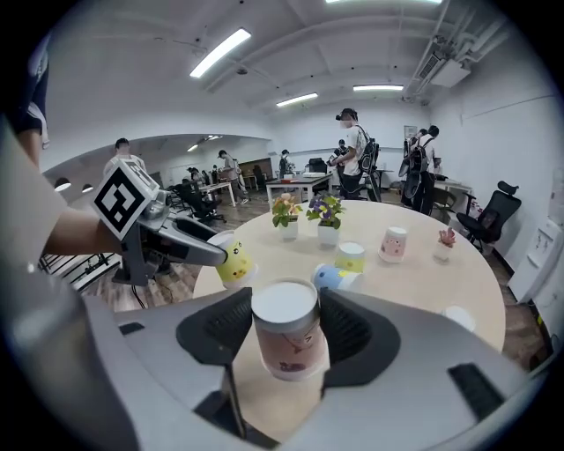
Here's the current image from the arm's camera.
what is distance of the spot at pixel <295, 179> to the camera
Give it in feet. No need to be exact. 7
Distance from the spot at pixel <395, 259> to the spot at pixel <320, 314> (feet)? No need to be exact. 1
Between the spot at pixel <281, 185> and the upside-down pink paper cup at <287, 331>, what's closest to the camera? upside-down pink paper cup at <287, 331>
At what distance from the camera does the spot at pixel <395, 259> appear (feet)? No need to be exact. 1
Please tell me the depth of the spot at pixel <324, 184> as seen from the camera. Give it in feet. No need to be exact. 10
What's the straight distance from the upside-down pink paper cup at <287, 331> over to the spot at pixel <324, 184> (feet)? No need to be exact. 10
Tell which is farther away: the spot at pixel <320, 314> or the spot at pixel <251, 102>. spot at pixel <251, 102>
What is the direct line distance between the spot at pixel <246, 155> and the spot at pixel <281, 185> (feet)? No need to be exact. 15
